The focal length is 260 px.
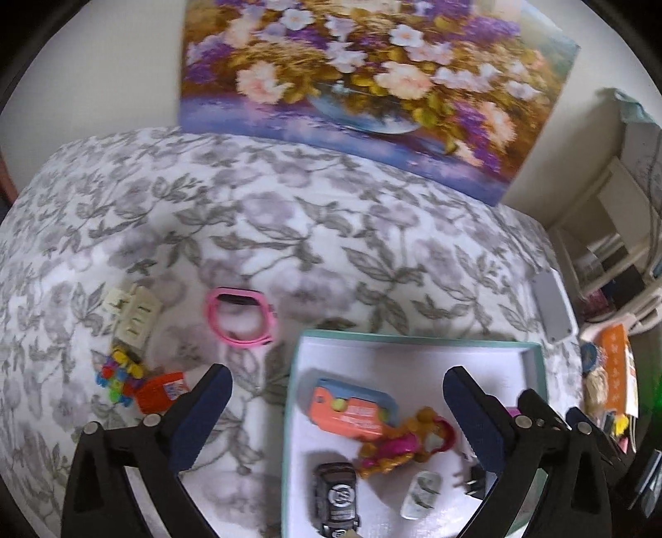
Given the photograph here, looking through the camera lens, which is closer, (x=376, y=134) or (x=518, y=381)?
(x=518, y=381)

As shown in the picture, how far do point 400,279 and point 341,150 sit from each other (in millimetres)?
231

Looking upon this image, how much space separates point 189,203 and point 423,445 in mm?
341

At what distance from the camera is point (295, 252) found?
253mm

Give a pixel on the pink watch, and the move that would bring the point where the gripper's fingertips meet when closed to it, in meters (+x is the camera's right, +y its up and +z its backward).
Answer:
(241, 315), offset (-0.083, 0.013, -0.084)

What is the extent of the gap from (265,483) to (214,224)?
255mm

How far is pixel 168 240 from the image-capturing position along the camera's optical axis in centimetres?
22.9

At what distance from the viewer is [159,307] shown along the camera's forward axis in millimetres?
195

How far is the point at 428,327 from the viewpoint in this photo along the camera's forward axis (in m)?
0.246

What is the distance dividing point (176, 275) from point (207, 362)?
9.4cm

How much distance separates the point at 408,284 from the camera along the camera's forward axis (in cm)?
26.5

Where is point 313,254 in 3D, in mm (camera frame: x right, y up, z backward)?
(-22, 37, -257)

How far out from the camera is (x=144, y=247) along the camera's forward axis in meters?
0.221

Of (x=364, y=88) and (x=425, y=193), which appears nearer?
(x=364, y=88)

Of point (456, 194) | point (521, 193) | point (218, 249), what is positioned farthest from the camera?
point (521, 193)

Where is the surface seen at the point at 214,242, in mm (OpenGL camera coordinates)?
(-125, 50, -237)

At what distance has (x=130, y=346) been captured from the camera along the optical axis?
17.3 centimetres

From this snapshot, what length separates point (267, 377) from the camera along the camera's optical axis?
196 millimetres

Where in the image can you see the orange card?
(352, 412)
